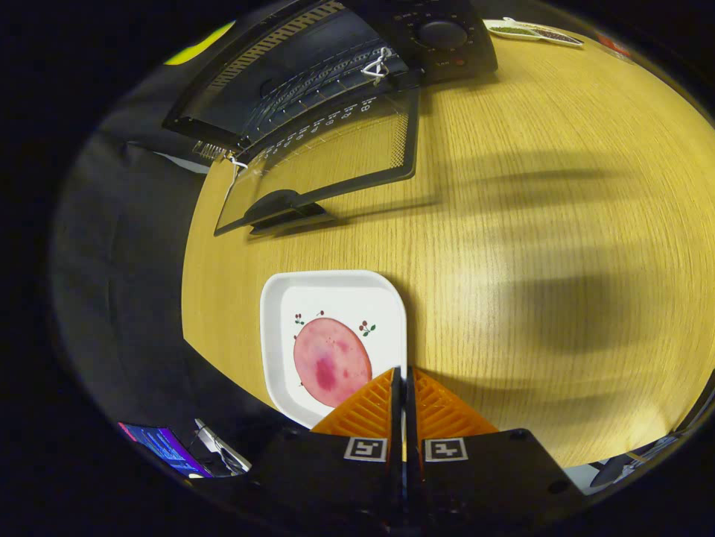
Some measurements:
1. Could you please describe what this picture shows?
A wide-angle view shows a gripper with orange fingers over a wooden tabletop, beside a white dish holding a round pink item, with a black toaster oven standing open behind it.
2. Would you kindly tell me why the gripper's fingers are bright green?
Actually, the gripper's fingers are orange, not green.
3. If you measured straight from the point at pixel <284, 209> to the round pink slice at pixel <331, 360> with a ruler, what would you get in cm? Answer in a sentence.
My estimate is 13.2 centimetres.
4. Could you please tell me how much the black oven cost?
I'm sorry, but the photo can't tell me its price.
